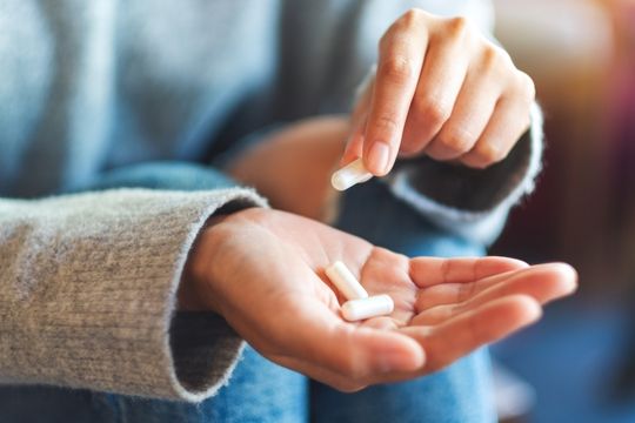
| the white capsule seen at (368, 308) breadth | 0.7 centimeters |
| physical length of the white capsule seen at (368, 308) | 2.0 centimeters |
| depth of the white capsule seen at (368, 308) | 42.9 centimeters |
